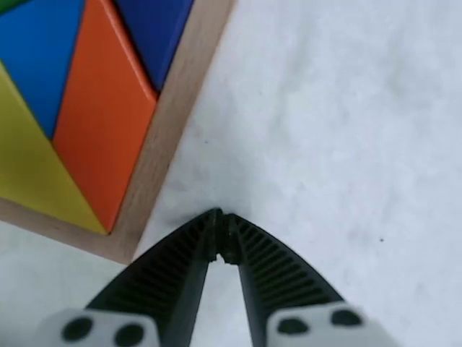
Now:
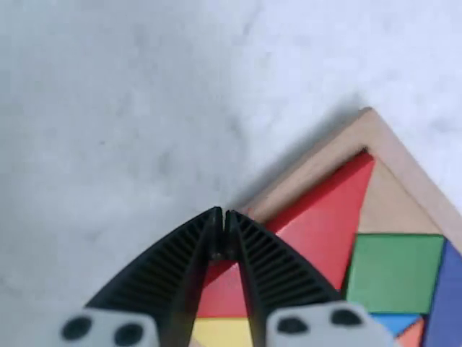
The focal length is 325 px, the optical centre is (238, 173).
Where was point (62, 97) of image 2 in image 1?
out of view
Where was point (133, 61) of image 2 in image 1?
out of view
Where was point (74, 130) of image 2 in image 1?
out of view
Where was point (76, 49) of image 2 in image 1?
out of view
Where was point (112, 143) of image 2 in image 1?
out of view
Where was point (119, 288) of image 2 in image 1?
on the gripper
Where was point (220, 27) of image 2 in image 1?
out of view
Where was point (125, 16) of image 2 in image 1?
out of view
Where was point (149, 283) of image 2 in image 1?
on the gripper
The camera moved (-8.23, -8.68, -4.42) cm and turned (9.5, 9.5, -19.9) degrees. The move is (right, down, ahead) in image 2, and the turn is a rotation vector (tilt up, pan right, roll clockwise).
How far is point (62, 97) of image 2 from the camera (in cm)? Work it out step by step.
Match in image 1: out of view, so can't triangulate
Depth by eye ≈ 11.9 cm
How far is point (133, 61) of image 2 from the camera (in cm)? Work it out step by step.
Match in image 1: out of view, so can't triangulate
Depth by eye ≈ 11.6 cm
